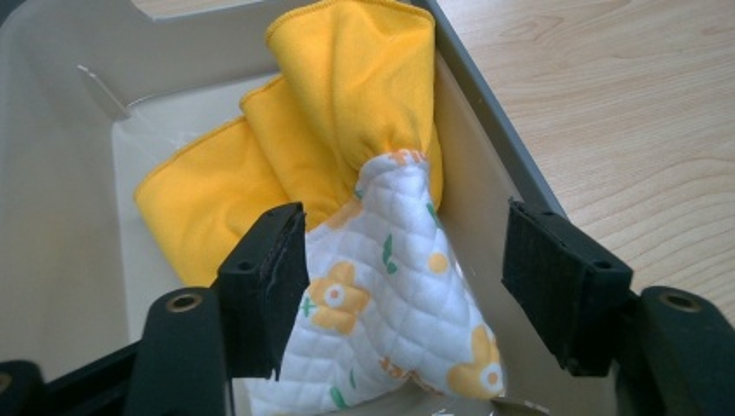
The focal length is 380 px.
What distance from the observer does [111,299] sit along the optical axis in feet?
0.604

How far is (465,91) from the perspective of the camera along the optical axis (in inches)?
6.36

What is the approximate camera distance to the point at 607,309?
7.0 centimetres

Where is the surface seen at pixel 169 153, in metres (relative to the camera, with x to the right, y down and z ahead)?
(-0.123, -0.034, 0.232)

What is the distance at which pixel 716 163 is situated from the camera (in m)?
0.255

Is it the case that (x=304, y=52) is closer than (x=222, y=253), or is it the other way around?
(x=304, y=52)

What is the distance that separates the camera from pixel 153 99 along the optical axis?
24.5 cm

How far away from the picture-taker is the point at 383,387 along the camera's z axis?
0.139 m

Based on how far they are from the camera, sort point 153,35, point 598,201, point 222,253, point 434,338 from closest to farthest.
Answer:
point 434,338 < point 222,253 < point 153,35 < point 598,201

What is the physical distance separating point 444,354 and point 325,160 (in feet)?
0.321

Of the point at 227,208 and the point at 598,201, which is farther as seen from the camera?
the point at 598,201

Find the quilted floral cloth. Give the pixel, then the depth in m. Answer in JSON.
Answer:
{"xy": [390, 304], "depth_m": 0.133}

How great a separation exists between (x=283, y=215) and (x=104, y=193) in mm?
171

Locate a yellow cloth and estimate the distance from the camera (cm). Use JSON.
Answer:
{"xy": [347, 111], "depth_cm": 14.1}

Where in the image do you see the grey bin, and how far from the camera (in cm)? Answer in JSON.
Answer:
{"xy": [484, 130], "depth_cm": 15.7}

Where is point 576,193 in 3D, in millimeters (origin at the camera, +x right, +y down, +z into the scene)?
(133, -10, 238)

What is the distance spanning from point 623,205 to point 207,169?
248 mm

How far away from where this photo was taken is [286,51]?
0.153m

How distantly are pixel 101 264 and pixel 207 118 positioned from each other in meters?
0.108

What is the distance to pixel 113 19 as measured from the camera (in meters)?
0.199
